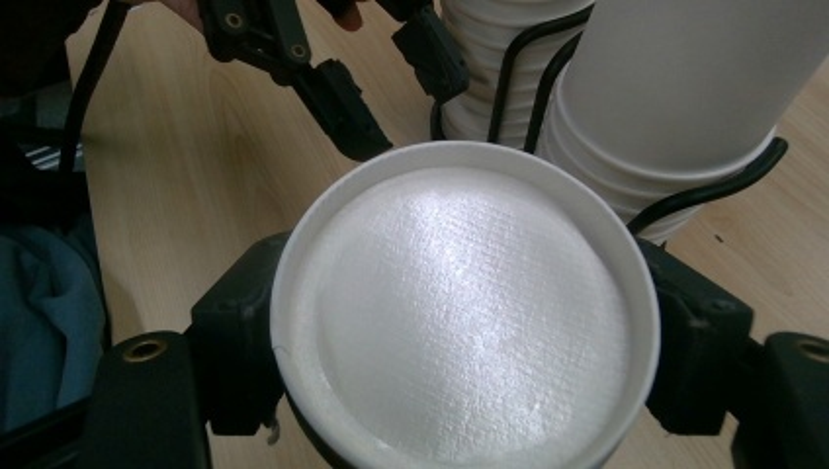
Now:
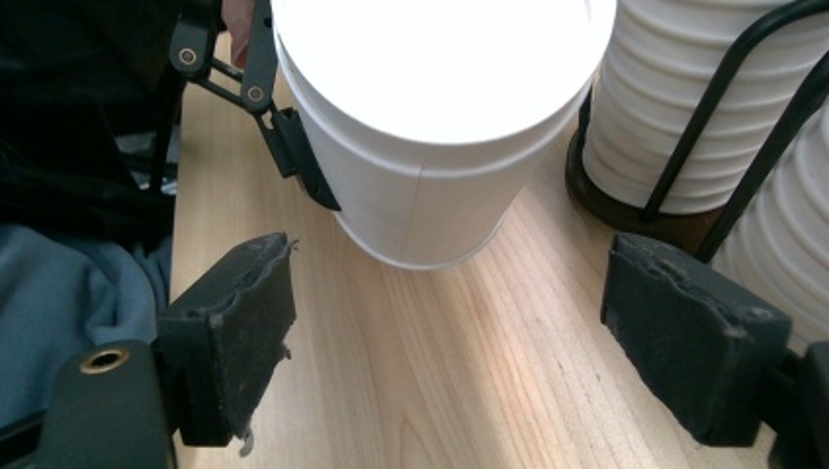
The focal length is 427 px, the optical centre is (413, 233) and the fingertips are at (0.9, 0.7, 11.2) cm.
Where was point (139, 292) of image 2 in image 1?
[74, 266]
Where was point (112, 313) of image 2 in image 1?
[50, 286]
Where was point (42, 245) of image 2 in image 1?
out of view
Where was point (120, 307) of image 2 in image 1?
[57, 281]
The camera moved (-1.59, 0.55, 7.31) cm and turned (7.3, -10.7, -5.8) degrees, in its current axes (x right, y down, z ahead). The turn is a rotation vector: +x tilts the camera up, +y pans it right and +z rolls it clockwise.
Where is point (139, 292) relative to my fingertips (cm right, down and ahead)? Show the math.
In image 1: (74, 266)
Lens distortion: small
Corrected for the turn = (74, 266) rotated by (-7.3, 10.7, 5.8) degrees = (181, 287)
Parallax in x = 181 - 139 = 42 px
Pixels from centre = 181 - 413 = -232 px
Depth = (focal length * move right - pixels from centre * move ahead) / parallax = (427 * (-1.59) - (-232) * 7.31) / 42 = (-678.93 - (-1695.92)) / 42 = 1016.99 / 42 = 24.2 cm
Right of the camera: about -15.7 cm
Down from the camera: about 3.4 cm
Offset = (right, down, depth) - fingertips = (-15.7, 3.4, 24.2) - (0.9, 0.7, 11.2) = (-16.6, 2.7, 13.0) cm
Is that point where the fingertips would close? no
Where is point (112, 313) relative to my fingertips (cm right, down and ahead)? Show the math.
In image 1: (50, 286)
Lens distortion: small
Corrected for the turn = (50, 286) rotated by (-7.3, 10.7, 5.8) degrees = (160, 303)
Parallax in x = 160 - 112 = 48 px
Pixels from centre = 160 - 413 = -253 px
Depth = (focal length * move right - pixels from centre * move ahead) / parallax = (427 * (-1.59) - (-253) * 7.31) / 48 = (-678.93 - (-1849.43)) / 48 = 1170.5 / 48 = 24.4 cm
Right of the camera: about -17.4 cm
Down from the camera: about 4.6 cm
Offset = (right, down, depth) - fingertips = (-17.4, 4.6, 24.4) - (0.9, 0.7, 11.2) = (-18.3, 3.9, 13.2) cm
Is that point where the fingertips would close? no
